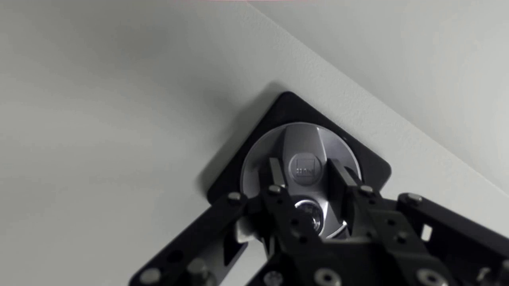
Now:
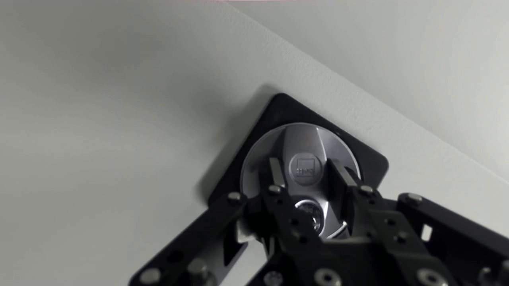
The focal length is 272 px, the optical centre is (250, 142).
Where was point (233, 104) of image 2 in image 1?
[239, 101]
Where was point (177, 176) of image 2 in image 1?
[176, 171]
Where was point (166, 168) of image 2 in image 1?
[166, 163]
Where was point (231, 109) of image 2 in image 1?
[236, 106]
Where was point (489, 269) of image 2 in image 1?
on the gripper
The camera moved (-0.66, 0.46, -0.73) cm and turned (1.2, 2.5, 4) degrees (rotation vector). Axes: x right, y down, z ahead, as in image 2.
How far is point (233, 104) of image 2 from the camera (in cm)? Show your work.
Same point in image 1: (239, 101)
Lens distortion: small
Without the rotation = (239, 101) rotated by (-1.2, -2.5, -4) degrees = (225, 108)
Shift in x = 225 − 233 = -8 px, too small to triangulate
Estimated depth ≈ 21.9 cm
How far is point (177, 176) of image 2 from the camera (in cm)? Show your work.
Same point in image 1: (176, 171)
Lens distortion: small
Without the rotation = (176, 171) rotated by (-1.2, -2.5, -4) degrees = (165, 183)
Shift in x = 165 − 177 = -12 px
Pixels from centre = 165 − 250 = -85 px
Depth = (focal length × move right − pixels from centre × move ahead) ÷ shift = (272 × (-0.66) − (-85) × (-0.73)) ÷ (-12) = (-179.52 − 62.05) ÷ (-12) = -241.57 ÷ (-12) = 20.1 cm
